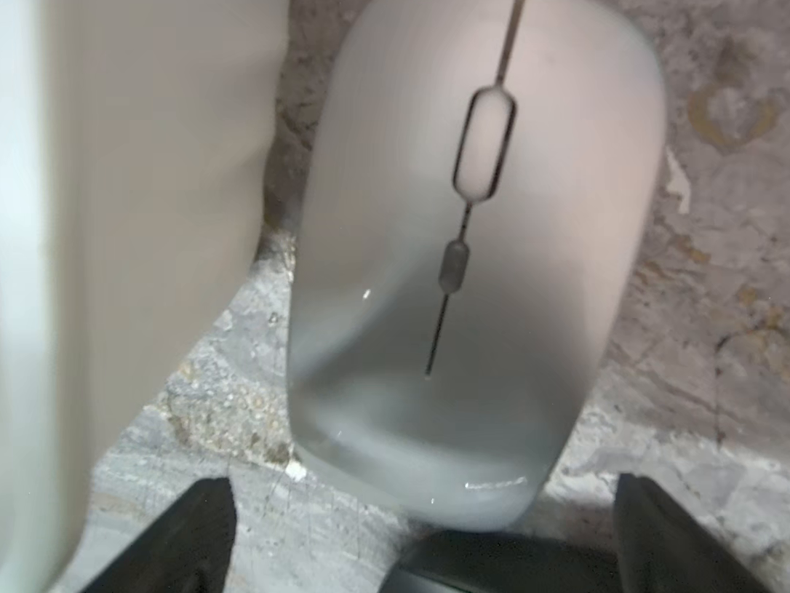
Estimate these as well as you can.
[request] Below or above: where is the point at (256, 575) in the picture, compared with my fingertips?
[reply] below
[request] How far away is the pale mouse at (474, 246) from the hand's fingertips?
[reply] about 2.0 in
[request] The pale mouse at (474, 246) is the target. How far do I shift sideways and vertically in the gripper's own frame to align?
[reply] right by 0.3 in, up by 2.0 in
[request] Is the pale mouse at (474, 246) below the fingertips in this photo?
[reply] no
